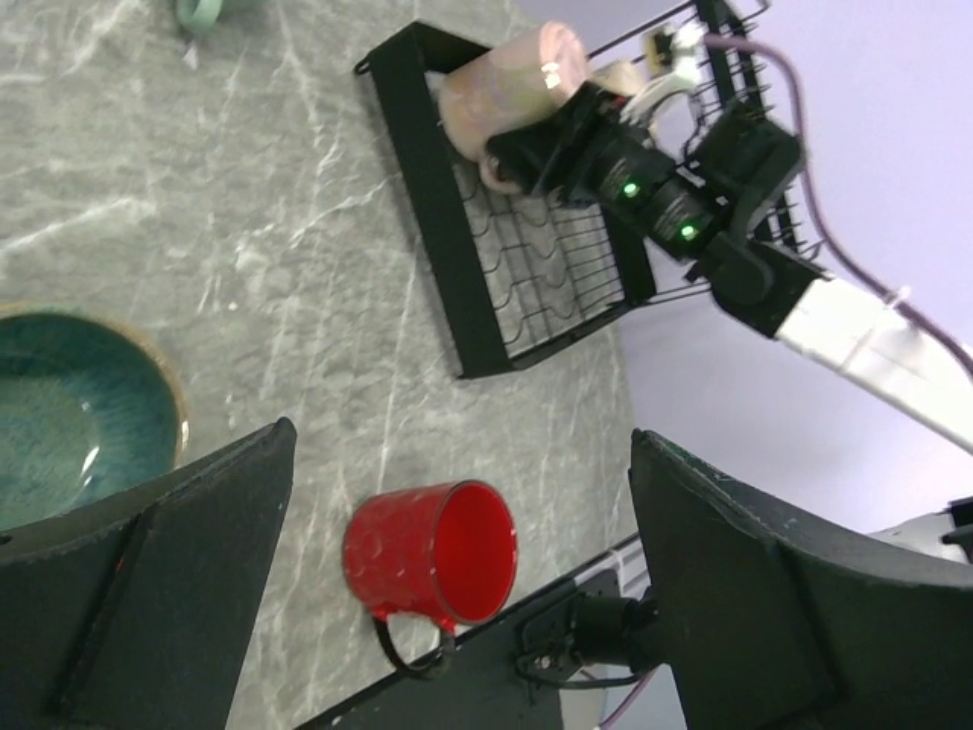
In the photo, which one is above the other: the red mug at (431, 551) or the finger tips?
The finger tips.
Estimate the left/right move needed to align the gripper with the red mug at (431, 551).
1.0 in left.
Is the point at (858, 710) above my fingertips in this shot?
No.
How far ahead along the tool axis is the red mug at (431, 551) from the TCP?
Approximately 2.2 in.
